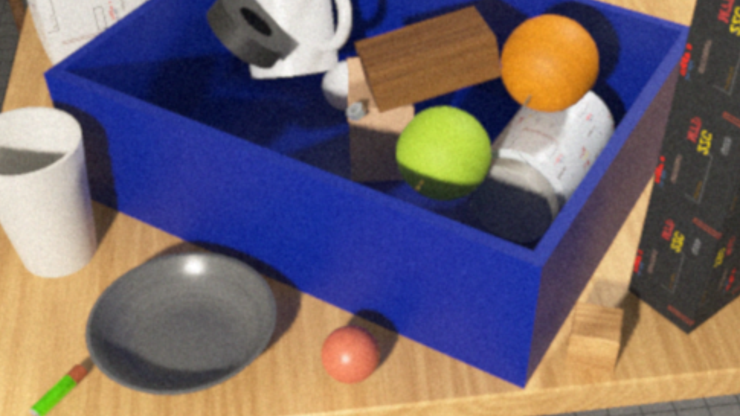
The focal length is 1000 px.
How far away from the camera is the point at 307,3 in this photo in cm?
83.1

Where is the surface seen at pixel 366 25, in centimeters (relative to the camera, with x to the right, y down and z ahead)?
(-0.2, -17.2, 95.1)

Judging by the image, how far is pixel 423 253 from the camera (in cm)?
64.5

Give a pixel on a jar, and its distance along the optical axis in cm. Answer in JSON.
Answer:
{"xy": [539, 168], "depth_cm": 73.4}

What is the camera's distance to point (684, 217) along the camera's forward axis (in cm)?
65.7

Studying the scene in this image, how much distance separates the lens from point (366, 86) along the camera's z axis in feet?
2.641

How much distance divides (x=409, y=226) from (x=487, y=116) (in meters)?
0.287

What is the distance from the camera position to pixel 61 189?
27.86 inches

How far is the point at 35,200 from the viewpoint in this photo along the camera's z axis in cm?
70.1

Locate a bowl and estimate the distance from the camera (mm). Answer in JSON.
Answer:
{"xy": [180, 323], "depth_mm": 721}

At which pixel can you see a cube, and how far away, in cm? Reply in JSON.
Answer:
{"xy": [594, 337], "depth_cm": 66.5}

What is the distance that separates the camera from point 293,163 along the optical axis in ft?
2.198

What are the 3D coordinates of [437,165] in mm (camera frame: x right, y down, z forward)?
(47, -30, 699)

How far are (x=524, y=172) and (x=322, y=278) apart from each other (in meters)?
0.165

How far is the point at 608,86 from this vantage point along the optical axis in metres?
0.846
